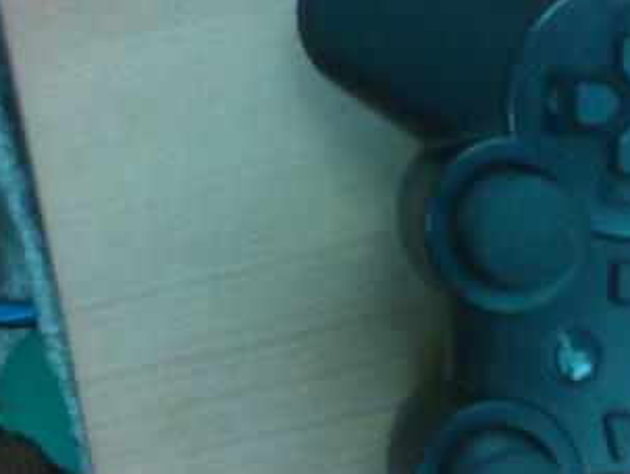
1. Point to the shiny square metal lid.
I can't find the shiny square metal lid in this picture.
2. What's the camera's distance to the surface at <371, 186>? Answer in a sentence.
The distance between the lens and the surface at <371, 186> is 0.220 m.
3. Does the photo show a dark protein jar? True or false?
False.
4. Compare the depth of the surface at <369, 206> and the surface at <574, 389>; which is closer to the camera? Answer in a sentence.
In the depth comparison of the surface at <369, 206> and the surface at <574, 389>, the closer one is the surface at <574, 389>.
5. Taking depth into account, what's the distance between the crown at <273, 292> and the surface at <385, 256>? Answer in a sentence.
I'd need a view that shows the crown, and this one doesn't.
